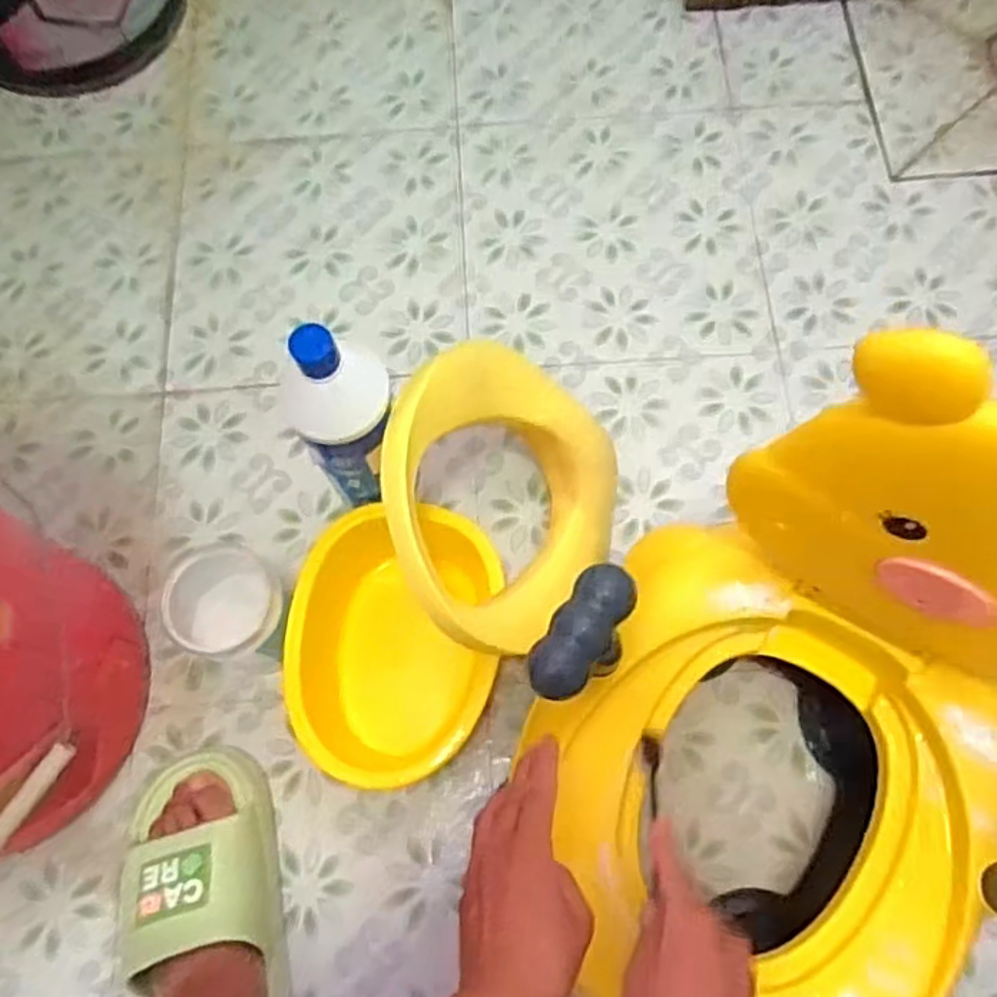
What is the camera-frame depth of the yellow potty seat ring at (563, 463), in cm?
60.8
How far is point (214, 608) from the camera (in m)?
0.605
